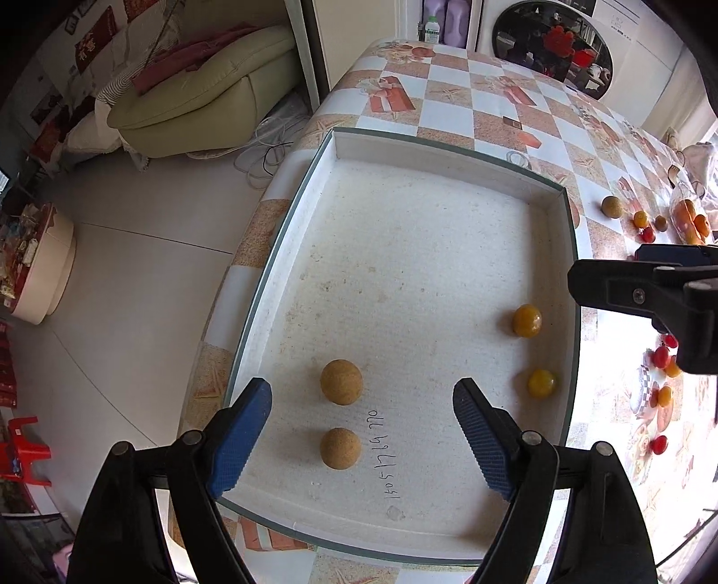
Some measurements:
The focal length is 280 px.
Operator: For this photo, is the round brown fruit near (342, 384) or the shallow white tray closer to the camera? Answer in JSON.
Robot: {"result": "round brown fruit"}
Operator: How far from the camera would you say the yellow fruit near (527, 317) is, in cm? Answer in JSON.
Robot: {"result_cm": 16.2}
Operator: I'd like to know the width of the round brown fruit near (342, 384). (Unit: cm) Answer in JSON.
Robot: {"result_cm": 2.5}
